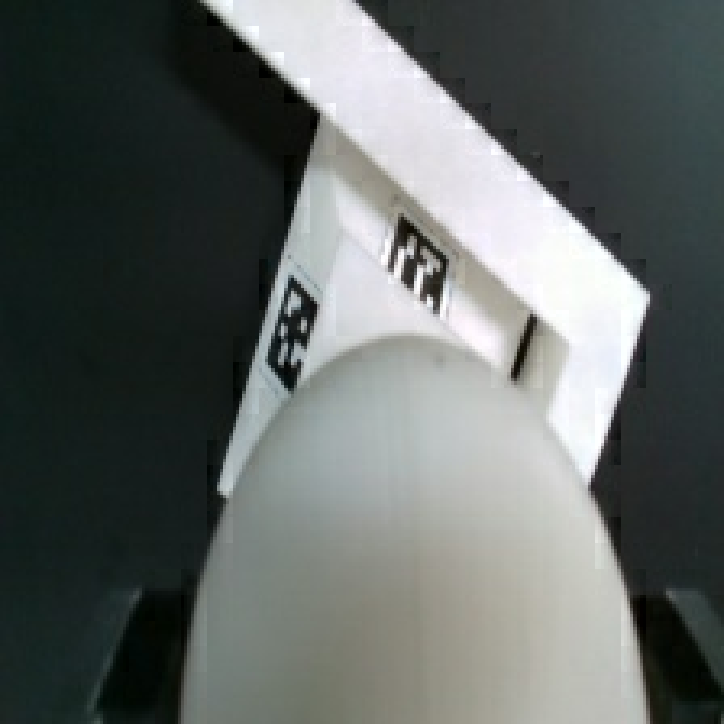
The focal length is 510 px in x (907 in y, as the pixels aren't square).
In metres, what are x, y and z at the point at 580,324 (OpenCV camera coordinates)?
(0.068, -0.006, 0.165)

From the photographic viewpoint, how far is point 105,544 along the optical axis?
0.20 m

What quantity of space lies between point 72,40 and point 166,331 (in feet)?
0.21

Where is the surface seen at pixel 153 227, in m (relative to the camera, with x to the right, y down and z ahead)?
(-0.078, -0.026, 0.187)

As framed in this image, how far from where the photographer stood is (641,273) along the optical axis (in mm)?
195

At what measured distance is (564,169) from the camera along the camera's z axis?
190 mm

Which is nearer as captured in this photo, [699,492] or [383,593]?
[383,593]

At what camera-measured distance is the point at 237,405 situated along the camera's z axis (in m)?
0.20

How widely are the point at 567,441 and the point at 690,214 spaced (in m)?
0.08

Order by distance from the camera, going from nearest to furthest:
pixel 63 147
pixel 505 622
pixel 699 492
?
pixel 505 622 < pixel 63 147 < pixel 699 492

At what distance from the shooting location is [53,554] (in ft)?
0.65

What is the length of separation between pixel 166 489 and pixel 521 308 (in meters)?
0.14

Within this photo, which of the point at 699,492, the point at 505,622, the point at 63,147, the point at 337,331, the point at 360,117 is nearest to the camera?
the point at 505,622

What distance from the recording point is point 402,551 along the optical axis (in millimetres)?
64

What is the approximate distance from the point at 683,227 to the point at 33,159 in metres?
0.24

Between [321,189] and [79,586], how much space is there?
130 mm

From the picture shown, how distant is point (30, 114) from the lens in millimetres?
181

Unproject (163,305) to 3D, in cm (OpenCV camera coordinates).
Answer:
(-7.6, -1.1, 19.0)

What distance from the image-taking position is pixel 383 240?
0.18 meters

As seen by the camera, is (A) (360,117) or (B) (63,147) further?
(B) (63,147)

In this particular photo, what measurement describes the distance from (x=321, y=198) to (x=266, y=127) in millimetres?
28

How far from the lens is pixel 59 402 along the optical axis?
0.631 ft

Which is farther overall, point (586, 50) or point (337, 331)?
point (586, 50)
